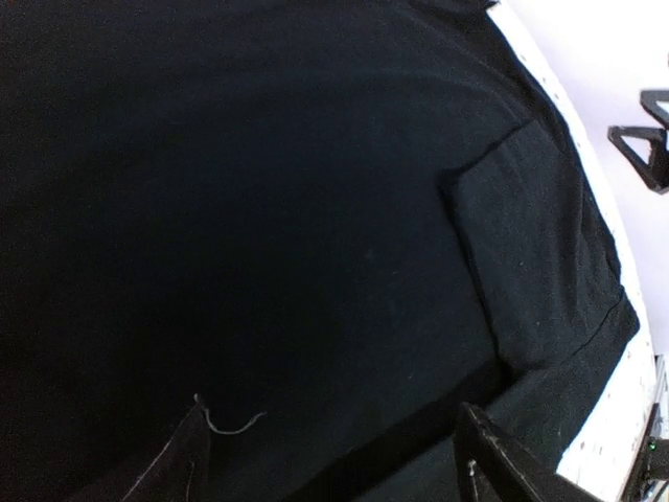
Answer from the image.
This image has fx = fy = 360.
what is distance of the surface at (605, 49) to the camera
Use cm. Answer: 37 centimeters
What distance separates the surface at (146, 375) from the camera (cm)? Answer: 10 centimeters
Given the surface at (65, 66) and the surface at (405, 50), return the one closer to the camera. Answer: the surface at (65, 66)
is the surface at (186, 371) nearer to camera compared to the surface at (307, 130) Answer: yes
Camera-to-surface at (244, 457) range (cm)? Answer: 11 centimeters
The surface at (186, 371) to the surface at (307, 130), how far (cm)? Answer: 12 centimeters
